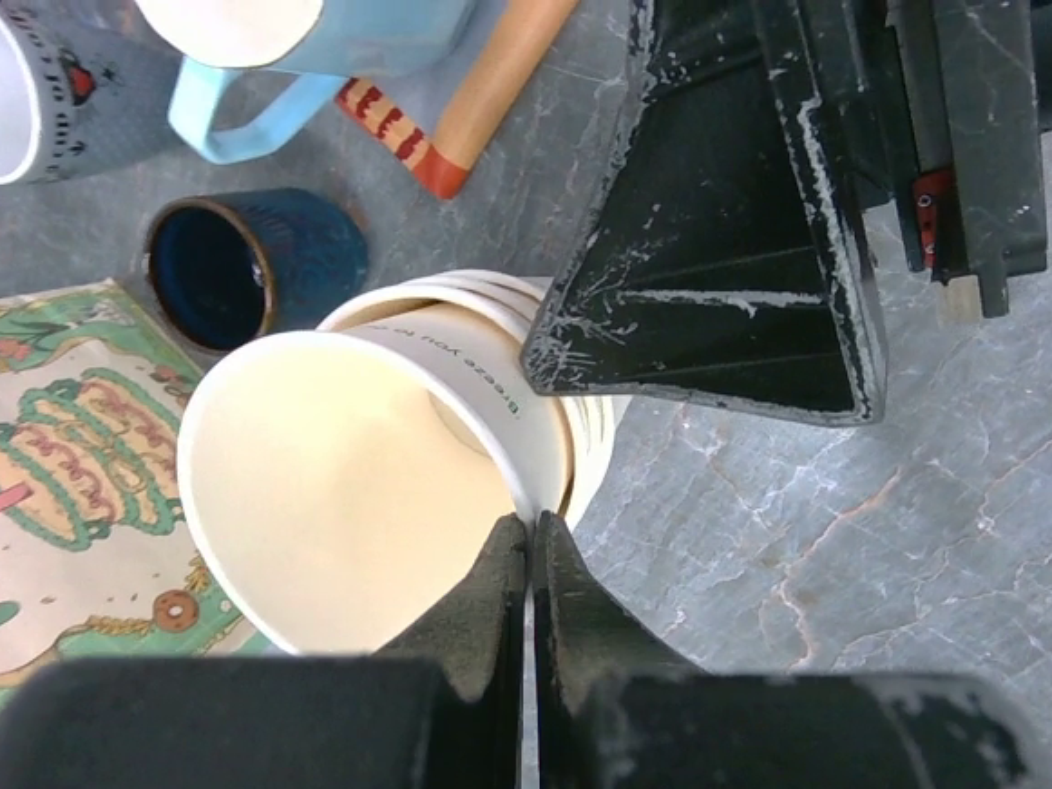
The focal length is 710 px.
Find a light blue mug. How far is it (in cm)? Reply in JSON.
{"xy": [323, 40], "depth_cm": 20.2}
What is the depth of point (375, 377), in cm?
19.0
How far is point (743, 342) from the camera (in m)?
0.124
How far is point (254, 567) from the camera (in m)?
0.177
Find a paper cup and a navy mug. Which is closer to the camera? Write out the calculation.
Paper cup: pixel (352, 462), depth ≈ 19.5 cm
Navy mug: pixel (230, 275), depth ≈ 32.5 cm
Comparison: 19.5 < 32.5
Answer: paper cup
